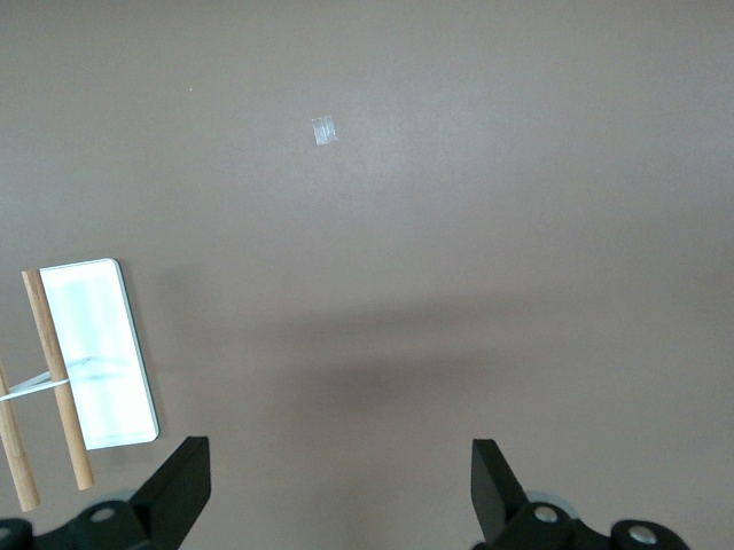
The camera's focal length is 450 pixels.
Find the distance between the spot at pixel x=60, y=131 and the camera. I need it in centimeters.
52.3 cm
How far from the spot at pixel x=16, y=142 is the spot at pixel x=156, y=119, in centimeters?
17.6 cm
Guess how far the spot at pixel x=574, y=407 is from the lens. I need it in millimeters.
545 mm
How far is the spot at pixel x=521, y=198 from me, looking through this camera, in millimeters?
511 mm
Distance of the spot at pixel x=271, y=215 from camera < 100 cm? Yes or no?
yes
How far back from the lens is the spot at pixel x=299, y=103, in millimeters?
506 mm
